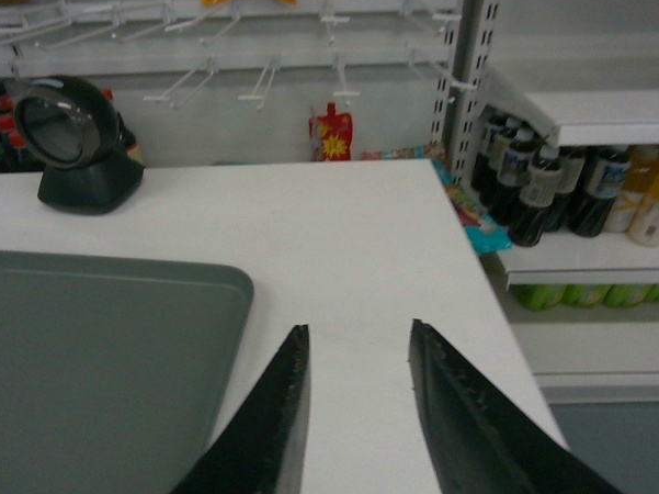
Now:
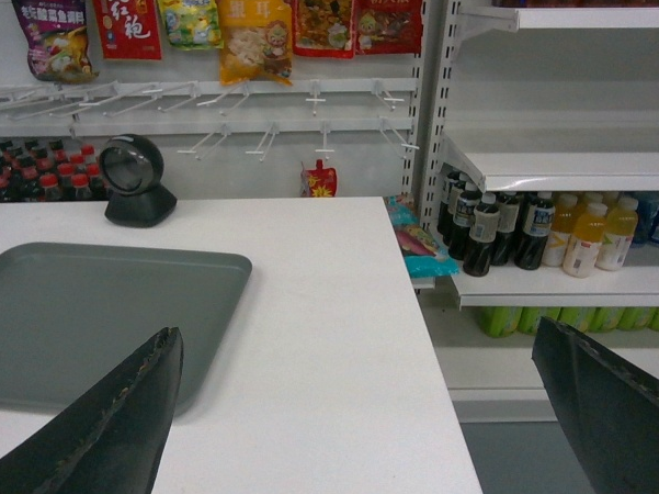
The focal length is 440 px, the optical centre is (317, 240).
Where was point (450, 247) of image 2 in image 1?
[490, 209]
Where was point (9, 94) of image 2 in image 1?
out of view
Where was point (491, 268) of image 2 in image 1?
[543, 236]
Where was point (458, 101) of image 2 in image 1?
[510, 22]
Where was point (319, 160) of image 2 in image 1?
[331, 104]
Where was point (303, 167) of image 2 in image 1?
[312, 113]
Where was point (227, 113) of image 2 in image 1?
[210, 43]
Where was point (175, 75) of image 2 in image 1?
out of view
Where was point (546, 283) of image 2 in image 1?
[608, 254]
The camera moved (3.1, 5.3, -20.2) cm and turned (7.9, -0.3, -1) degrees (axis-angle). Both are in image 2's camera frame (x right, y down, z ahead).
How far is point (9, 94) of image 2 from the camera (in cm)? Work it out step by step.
Same point in image 1: out of view, so can't triangulate
Estimated depth: about 105.8 cm
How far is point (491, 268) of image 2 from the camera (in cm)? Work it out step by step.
Same point in image 1: (543, 236)
Lens distortion: small
With the camera's turn undone = (543, 236) rotated by (-7.9, 0.3, 1) degrees = (547, 301)
Parallax in x = 547 - 491 = 56 px
Pixels from centre = 547 - 317 = 230 px
Depth = (focal length * move right - pixels from centre * move ahead) / parallax = (440 * 3.1 - 230 * (-20.2)) / 56 = (1364 - (-4646)) / 56 = 6010 / 56 = 107.3 cm
